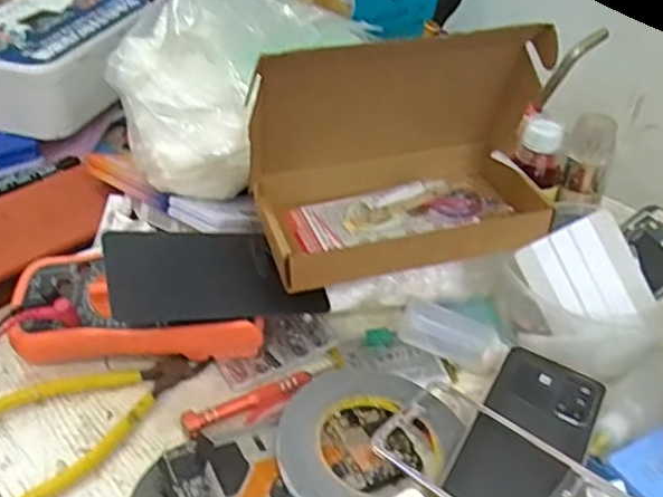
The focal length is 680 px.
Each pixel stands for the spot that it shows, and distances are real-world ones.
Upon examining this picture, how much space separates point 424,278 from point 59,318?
0.271m

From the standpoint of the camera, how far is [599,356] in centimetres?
48.6

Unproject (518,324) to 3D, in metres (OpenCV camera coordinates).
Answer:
(0.144, 0.059, 0.527)

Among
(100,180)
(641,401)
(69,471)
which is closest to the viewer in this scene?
(69,471)

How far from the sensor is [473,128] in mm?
552

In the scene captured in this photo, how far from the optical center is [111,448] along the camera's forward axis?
0.443m

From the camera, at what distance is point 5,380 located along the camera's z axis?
492mm

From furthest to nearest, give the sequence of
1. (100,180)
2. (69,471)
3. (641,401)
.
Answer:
(100,180) > (641,401) > (69,471)

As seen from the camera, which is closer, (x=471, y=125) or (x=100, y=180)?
(x=471, y=125)

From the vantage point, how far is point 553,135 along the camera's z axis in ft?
1.967

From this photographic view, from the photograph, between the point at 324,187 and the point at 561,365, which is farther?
the point at 324,187

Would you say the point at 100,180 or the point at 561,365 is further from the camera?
the point at 100,180

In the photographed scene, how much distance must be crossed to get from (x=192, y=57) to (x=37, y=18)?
0.290 meters

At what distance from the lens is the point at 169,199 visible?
56.0cm

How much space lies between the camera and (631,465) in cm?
43.2

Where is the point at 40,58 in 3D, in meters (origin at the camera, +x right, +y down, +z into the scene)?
(-0.282, -0.184, 0.659)

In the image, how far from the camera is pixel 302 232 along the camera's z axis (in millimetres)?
526

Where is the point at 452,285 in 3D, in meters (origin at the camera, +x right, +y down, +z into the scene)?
(0.097, 0.030, 0.549)

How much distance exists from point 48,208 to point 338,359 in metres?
0.310

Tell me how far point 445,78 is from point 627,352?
0.234 m

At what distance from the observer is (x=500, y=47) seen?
48.6 cm

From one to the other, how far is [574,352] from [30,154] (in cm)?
54.2

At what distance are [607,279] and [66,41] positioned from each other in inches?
22.23
